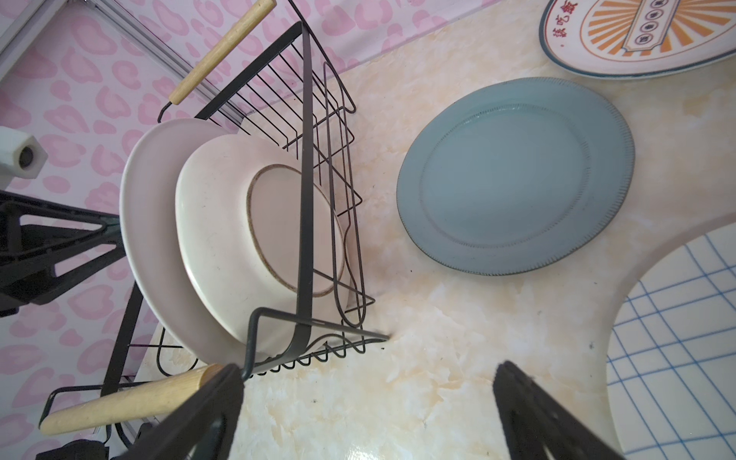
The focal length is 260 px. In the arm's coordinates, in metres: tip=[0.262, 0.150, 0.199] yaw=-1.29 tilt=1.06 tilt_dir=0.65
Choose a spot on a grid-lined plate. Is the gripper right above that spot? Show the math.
Grid-lined plate: at (671, 366)
Spot straight below the gripper: (476, 375)
Offset right in the image ≈ 0.128 m
Offset up in the image ≈ 0.004 m
Image right, in the arm's axes = (cos(yaw), sin(yaw)) = (cos(-1.29), sin(-1.29)) = (0.277, -0.961)
Image up, in the arm's axes = (-sin(yaw), cos(yaw)) = (0.961, 0.277)
Move = offset right × image right + offset up × image up = 0.128 × (0.277, -0.961) + 0.004 × (0.961, 0.277) = (0.039, -0.122) m
Goal = tip + move = (0.262, 0.150) + (0.039, -0.122) = (0.301, 0.028) m
Distance to move = √(0.039² + (-0.122)²) = 0.128 m
Lined up (within 0.02 m)? 0.128 ≥ 0.02, so no
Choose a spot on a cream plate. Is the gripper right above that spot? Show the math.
Cream plate: at (607, 39)
Spot straight below the gripper: (476, 375)
Offset right in the image ≈ 0.196 m
Offset up in the image ≈ 0.300 m
Image right, in the arm's axes = (cos(yaw), sin(yaw)) = (cos(-1.29), sin(-1.29)) = (0.277, -0.961)
Image up, in the arm's axes = (-sin(yaw), cos(yaw)) = (0.961, 0.277)
Move = offset right × image right + offset up × image up = 0.196 × (0.277, -0.961) + 0.300 × (0.961, 0.277) = (0.343, -0.105) m
Goal = tip + move = (0.262, 0.150) + (0.343, -0.105) = (0.605, 0.045) m
Distance to move = √(0.343² + (-0.105)²) = 0.359 m
Lined up (within 0.02 m)? 0.359 ≥ 0.02, so no
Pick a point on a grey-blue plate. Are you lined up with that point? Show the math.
Grey-blue plate: at (517, 170)
Spot straight below the gripper: (476, 375)
Offset right in the image ≈ 0.080 m
Offset up in the image ≈ 0.182 m
Image right, in the arm's axes = (cos(yaw), sin(yaw)) = (cos(-1.29), sin(-1.29)) = (0.277, -0.961)
Image up, in the arm's axes = (-sin(yaw), cos(yaw)) = (0.961, 0.277)
Move = offset right × image right + offset up × image up = 0.080 × (0.277, -0.961) + 0.182 × (0.961, 0.277) = (0.197, -0.026) m
Goal = tip + move = (0.262, 0.150) + (0.197, -0.026) = (0.459, 0.124) m
Distance to move = √(0.197² + (-0.026)²) = 0.199 m
Lined up (within 0.02 m)? 0.199 ≥ 0.02, so no
